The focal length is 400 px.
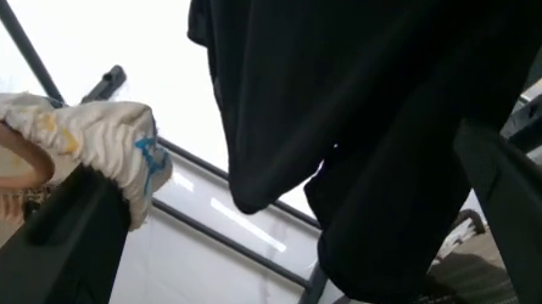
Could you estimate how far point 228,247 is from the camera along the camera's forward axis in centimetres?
103.3

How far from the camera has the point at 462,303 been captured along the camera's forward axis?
86.0 centimetres

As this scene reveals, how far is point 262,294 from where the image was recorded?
100.7 cm

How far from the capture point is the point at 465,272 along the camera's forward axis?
0.79m

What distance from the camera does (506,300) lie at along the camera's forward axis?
2.606 ft

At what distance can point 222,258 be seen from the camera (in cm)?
101.8

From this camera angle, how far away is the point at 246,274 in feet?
3.33

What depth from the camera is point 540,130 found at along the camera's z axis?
0.35 meters

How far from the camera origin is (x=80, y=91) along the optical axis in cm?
114.4
